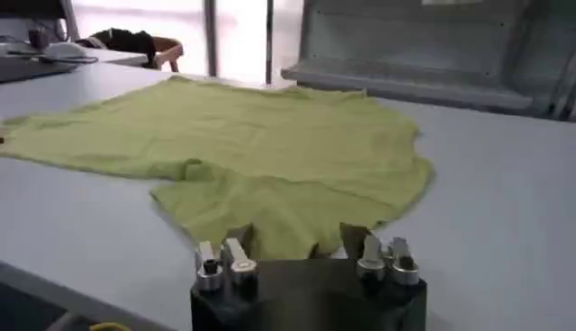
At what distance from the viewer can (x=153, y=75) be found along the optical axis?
73.2 cm

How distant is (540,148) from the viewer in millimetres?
421

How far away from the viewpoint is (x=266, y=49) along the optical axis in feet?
3.64

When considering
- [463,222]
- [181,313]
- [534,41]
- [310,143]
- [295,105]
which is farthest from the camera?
[534,41]

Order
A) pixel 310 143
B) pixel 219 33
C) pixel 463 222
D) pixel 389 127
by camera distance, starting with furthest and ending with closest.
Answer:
1. pixel 219 33
2. pixel 389 127
3. pixel 310 143
4. pixel 463 222

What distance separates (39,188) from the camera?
0.27 m

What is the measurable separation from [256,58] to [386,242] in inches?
71.59

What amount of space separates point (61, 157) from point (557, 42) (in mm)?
1622

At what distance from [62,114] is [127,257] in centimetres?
35.6

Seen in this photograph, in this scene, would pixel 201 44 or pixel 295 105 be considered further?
pixel 201 44

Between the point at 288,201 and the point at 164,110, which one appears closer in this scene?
the point at 288,201

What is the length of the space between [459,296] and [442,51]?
1430mm

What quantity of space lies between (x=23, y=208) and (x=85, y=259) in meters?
0.10

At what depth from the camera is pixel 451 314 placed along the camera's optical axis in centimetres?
17.3

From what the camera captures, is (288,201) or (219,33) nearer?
(288,201)

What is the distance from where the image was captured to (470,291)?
0.19 meters

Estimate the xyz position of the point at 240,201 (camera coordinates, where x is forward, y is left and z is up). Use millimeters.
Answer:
(246, 42, -24)

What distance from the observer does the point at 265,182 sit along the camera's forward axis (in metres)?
0.28

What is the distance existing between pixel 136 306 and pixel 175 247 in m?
0.05

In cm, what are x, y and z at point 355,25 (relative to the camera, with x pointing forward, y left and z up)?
(140.1, -30.1, 68.8)

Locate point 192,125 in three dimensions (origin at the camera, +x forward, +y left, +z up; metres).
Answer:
(0.426, 0.142, 0.066)

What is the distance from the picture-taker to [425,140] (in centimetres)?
42.7

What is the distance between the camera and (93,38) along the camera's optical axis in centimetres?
173.8
